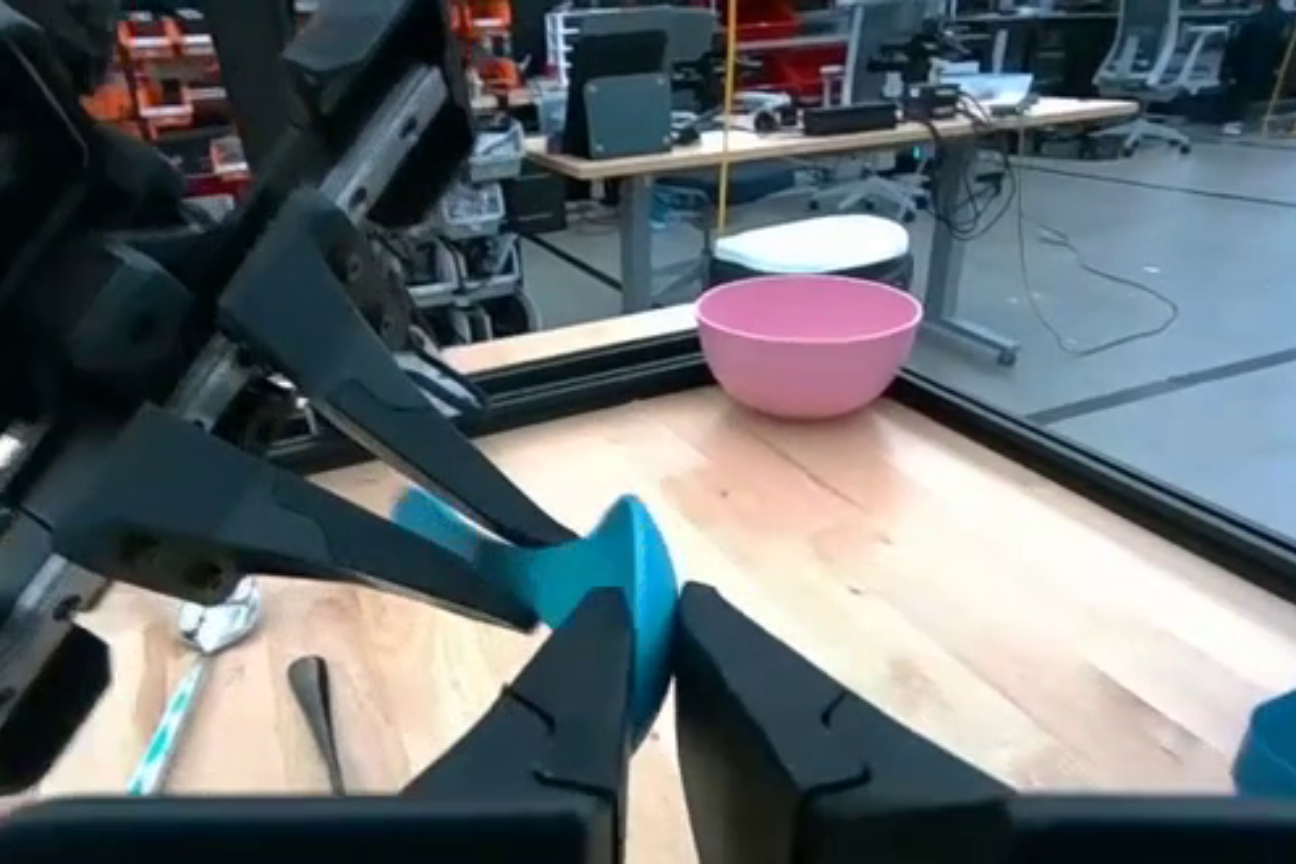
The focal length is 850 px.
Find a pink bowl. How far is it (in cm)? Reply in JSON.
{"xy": [778, 370], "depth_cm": 54.7}
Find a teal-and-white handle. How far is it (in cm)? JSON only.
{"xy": [150, 771], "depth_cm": 33.9}
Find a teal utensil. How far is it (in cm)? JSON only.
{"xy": [616, 558], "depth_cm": 11.2}
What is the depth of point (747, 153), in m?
2.14
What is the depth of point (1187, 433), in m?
2.25
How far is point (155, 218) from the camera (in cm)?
15.5
